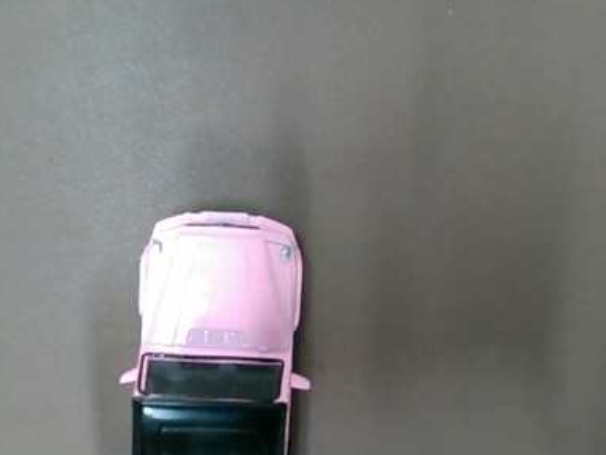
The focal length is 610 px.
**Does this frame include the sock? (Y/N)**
N

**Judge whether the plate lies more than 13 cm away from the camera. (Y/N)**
I can't spot any plate.

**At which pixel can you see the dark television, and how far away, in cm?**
I'd need a view that shows the dark television, and this one doesn't.

**Camera-to-point (534,122) range? A rough figure will do. Use a full sentence.**
The camera's distance to point (534,122) comes out to 21 cm.

